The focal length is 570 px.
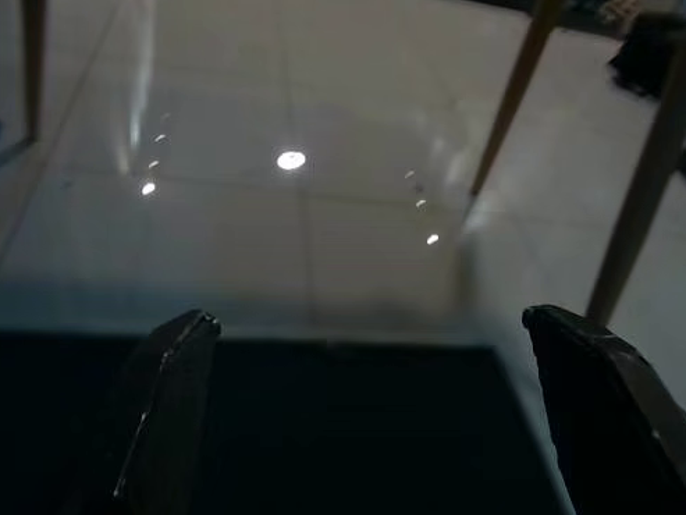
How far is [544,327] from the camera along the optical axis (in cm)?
11.1

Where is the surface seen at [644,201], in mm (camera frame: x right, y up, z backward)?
(428, 80, -811)

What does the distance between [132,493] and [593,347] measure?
0.068 metres

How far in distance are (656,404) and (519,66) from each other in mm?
1221

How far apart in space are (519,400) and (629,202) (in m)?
0.393

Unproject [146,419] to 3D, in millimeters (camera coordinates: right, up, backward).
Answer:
(-26, -22, -76)

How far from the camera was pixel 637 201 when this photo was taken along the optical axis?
0.816 m

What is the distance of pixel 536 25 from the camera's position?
1.093m

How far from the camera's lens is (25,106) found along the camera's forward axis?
1156 mm

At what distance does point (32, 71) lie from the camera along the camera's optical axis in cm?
109.6

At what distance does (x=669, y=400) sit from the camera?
7.7cm

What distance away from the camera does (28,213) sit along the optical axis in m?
1.067

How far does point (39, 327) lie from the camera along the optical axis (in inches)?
35.46

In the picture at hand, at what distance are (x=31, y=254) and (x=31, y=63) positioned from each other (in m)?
0.380

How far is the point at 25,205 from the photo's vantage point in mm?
1081

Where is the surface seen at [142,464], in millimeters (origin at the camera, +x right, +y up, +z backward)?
(-24, -25, -68)
